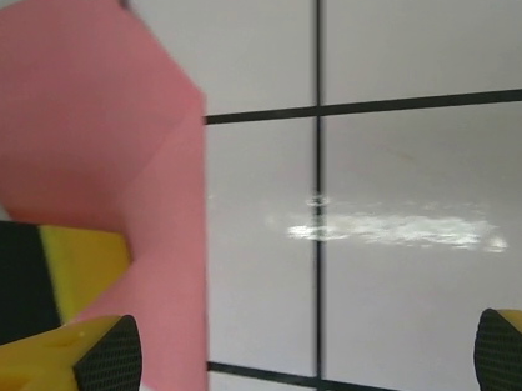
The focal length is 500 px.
the paper seen at (85, 126) lateral side relative to the gripper: Left
the paper seen at (85, 126) offset from the fingertips along pointing direction: 15.1 cm
